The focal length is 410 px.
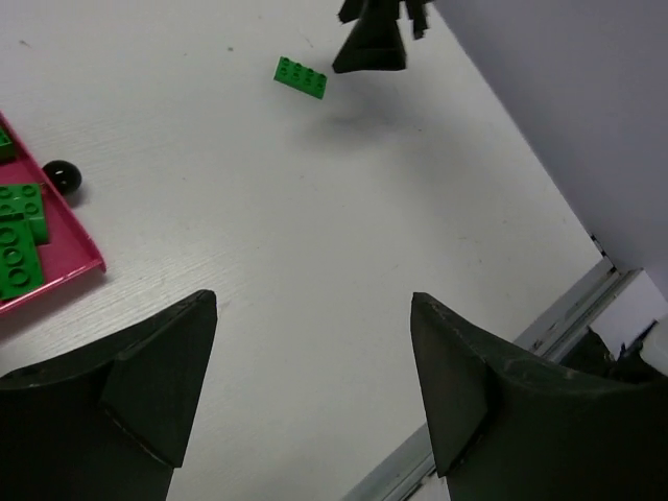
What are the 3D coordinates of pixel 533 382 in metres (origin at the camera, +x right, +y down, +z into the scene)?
(0.035, 0.021, 0.067)

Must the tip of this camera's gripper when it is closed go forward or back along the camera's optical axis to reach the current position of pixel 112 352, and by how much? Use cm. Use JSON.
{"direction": "back", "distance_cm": 6.1}

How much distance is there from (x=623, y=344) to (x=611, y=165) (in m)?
0.271

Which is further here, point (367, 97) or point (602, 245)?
point (602, 245)

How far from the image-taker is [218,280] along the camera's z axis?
0.394 metres

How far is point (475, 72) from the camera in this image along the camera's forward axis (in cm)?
66.2

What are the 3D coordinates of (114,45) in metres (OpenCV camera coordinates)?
(-0.225, -0.223, 0.431)

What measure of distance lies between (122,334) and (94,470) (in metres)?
0.033

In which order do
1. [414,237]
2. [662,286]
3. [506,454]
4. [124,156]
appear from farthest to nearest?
[662,286] → [414,237] → [124,156] → [506,454]

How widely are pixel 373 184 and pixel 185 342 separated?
413mm

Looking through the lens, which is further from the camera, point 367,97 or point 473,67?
point 473,67

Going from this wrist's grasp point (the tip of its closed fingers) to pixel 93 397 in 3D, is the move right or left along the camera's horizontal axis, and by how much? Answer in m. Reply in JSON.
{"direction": "left", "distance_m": 0.037}

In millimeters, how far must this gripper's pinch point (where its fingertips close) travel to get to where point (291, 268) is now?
279

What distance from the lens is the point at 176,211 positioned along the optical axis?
40.0 cm

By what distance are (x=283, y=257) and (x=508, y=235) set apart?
0.330 meters

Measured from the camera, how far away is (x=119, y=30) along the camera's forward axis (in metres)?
0.439

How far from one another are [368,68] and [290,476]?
0.395 m

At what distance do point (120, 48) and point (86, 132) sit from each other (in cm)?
11.1

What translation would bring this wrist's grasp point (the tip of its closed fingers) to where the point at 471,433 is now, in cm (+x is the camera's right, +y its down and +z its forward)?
(3.6, 2.1, -6.4)

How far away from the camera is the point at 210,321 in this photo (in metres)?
0.145

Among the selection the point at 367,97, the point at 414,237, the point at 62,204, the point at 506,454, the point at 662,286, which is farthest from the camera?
the point at 662,286

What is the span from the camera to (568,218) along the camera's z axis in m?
0.632

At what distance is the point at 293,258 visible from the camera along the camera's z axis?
431 mm

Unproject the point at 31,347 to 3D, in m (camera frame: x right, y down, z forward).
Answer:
(-0.232, 0.073, 0.320)

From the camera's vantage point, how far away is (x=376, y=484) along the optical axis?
0.388m

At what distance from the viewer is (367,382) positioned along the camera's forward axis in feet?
1.371

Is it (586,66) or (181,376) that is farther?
(586,66)
